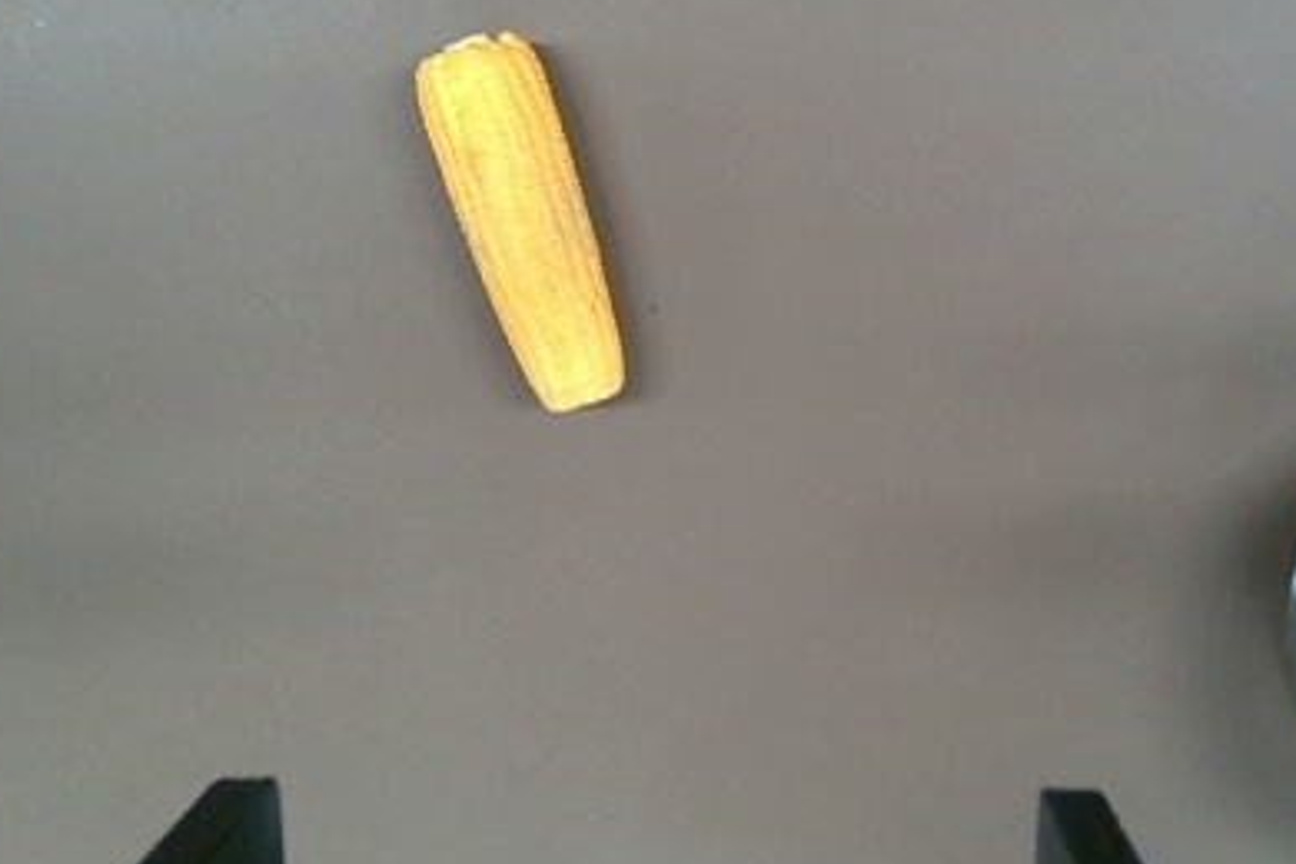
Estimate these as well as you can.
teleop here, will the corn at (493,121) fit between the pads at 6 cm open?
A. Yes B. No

A

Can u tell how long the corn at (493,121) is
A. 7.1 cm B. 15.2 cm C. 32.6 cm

B

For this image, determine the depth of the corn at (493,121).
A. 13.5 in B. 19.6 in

B

